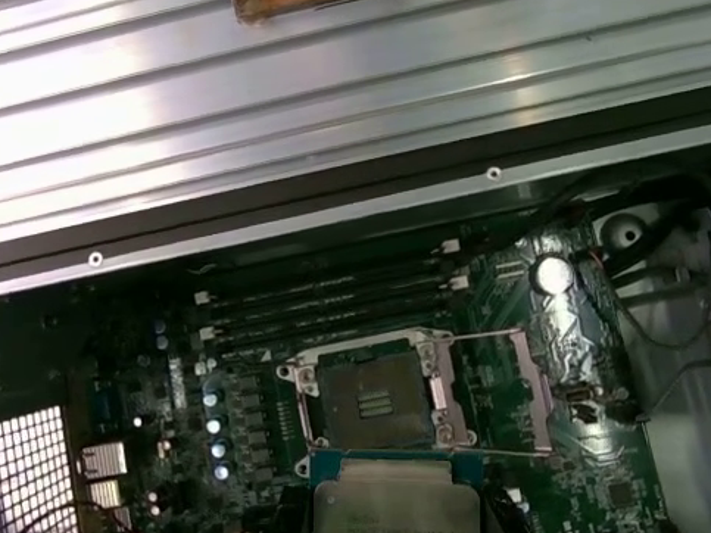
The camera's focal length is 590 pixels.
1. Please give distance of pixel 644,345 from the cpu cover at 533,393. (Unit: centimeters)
9.8 centimeters
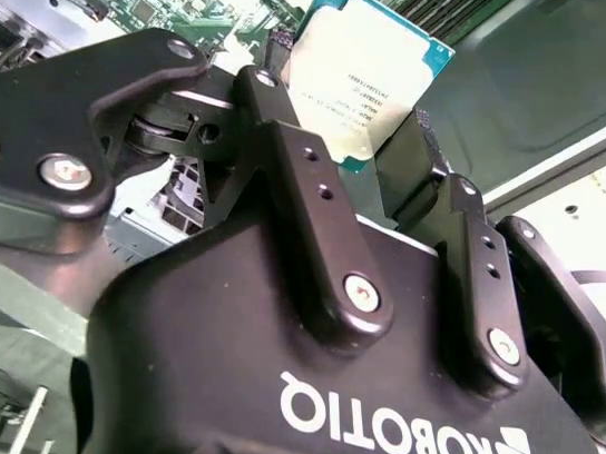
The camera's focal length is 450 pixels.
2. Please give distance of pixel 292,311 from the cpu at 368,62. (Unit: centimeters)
9.8 centimeters
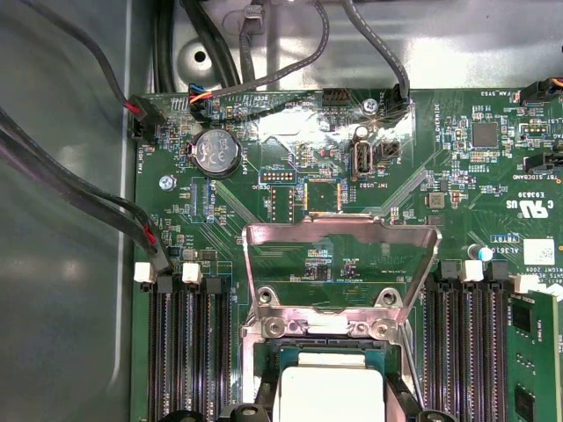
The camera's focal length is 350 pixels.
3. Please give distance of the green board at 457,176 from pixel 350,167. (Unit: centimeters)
4.9 centimeters
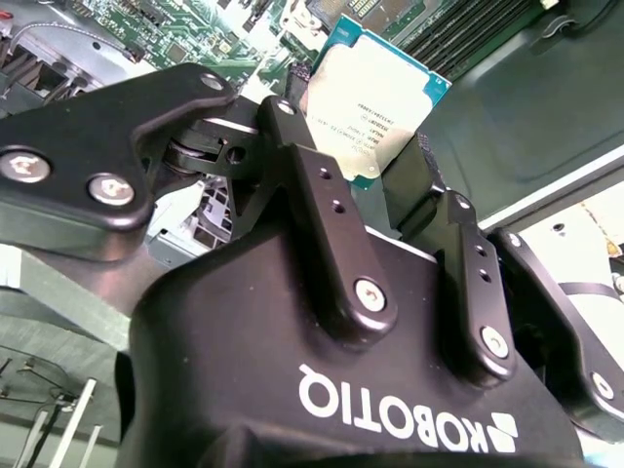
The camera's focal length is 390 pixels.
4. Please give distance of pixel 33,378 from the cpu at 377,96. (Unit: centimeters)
351.3 centimeters
